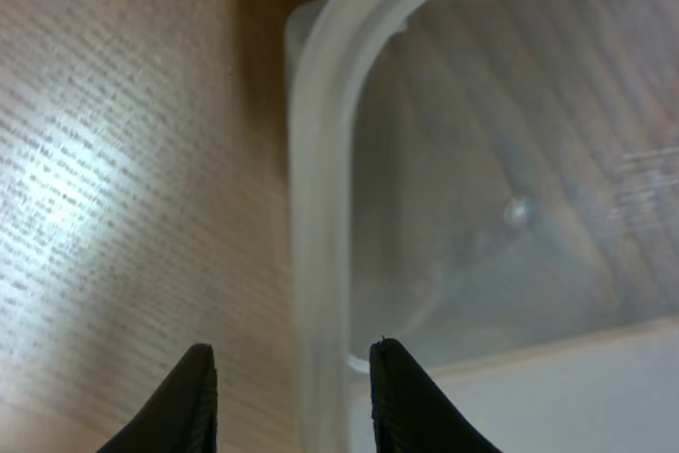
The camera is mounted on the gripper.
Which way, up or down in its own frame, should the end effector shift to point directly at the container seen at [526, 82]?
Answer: up
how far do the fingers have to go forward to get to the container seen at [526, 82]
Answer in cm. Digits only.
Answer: 9.1
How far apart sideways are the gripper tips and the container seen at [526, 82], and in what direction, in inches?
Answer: right by 2.9
